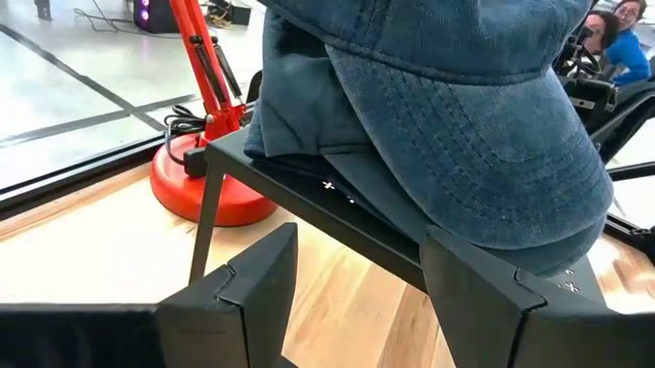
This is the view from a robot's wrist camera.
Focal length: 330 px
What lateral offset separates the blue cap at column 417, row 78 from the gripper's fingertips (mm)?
27 mm right
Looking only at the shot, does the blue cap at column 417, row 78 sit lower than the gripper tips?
no
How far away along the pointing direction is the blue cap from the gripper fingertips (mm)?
54 mm
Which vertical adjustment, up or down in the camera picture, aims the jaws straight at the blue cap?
up
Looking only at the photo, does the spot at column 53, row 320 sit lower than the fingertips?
yes
